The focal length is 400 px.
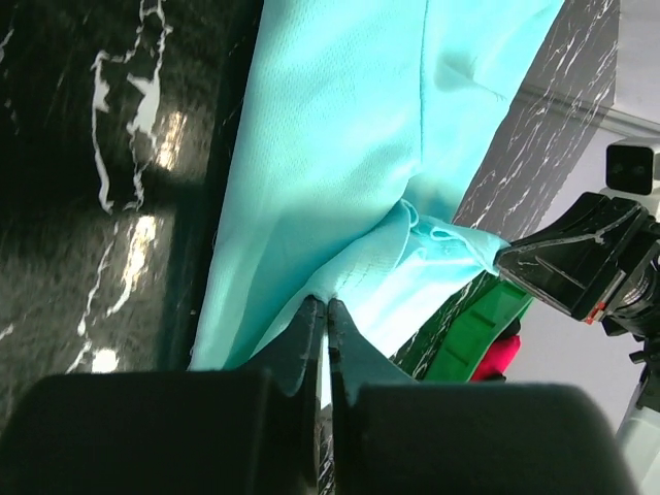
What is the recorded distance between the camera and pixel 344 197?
0.175m

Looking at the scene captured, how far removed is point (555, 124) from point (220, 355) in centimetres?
45.5

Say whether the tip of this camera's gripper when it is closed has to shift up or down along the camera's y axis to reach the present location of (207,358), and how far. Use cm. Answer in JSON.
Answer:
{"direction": "down", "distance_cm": 2.6}

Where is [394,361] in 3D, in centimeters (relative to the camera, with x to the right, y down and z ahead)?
(7.3, 12.9, 46.9)

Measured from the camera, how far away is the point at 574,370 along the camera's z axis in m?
0.758

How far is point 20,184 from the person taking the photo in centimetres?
10.0

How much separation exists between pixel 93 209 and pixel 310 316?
0.071 metres

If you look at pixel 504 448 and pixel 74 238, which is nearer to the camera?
pixel 504 448

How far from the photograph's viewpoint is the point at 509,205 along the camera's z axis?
0.493 m

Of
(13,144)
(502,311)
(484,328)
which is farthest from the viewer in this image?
(502,311)

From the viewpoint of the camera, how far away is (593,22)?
0.369m

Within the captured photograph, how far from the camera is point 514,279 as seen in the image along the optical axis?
31.1cm

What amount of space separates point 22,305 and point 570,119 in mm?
582

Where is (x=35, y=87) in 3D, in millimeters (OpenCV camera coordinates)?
(-68, -38, 92)

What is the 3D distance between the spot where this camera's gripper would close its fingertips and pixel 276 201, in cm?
4.3

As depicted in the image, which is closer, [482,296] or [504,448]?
[504,448]

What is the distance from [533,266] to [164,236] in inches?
10.78

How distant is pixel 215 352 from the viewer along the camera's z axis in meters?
0.171

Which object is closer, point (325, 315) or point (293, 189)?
point (325, 315)

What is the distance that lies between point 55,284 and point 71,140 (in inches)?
1.76

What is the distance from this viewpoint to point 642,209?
0.306 metres

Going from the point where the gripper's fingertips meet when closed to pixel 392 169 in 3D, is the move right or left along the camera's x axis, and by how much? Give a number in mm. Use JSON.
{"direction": "right", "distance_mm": 30}

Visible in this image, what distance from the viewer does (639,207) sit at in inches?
12.05

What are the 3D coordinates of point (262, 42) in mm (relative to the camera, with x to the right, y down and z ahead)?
(-21, -63, 121)

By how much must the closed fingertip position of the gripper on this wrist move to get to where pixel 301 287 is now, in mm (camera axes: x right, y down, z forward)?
(-11, -3, 31)

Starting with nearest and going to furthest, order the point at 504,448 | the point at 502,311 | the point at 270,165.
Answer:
the point at 504,448
the point at 270,165
the point at 502,311

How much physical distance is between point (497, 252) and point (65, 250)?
0.271 m
